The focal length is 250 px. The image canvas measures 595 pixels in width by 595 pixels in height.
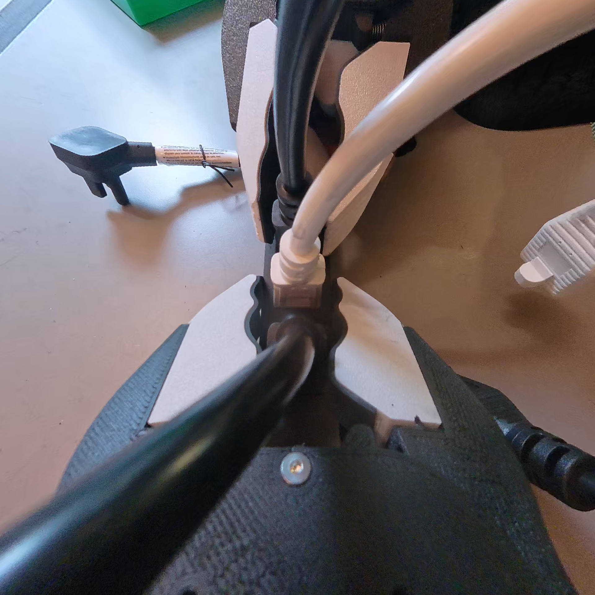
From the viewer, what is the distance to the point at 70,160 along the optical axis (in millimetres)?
151

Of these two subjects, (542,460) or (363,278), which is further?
(363,278)

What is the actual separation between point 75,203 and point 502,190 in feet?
1.065

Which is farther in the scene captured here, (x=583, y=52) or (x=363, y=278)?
(x=583, y=52)

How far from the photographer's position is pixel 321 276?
0.103 m

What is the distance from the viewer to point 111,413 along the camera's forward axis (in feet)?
0.208

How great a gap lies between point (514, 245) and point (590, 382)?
0.299 feet

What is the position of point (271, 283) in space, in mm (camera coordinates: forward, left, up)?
(128, 13, 7)

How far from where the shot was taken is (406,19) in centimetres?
10.2

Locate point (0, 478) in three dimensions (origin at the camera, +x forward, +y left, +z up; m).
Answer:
(0.129, 0.153, -0.093)

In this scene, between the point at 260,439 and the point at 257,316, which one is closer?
the point at 260,439

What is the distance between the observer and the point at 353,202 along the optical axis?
0.384 feet

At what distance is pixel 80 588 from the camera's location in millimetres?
28

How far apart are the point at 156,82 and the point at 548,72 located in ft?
1.124

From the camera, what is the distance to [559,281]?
11.0cm

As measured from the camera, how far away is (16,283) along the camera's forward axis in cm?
16.7

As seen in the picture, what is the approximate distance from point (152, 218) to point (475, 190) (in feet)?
0.801

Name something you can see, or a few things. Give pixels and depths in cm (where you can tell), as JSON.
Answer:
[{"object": "labelled cord", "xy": [90, 154]}, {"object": "narrow black power strip", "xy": [269, 257]}, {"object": "loose white plug", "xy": [560, 257], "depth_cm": 10.5}, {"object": "thick white cord", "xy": [386, 112]}, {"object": "green box", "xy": [161, 9], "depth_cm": 26.8}]
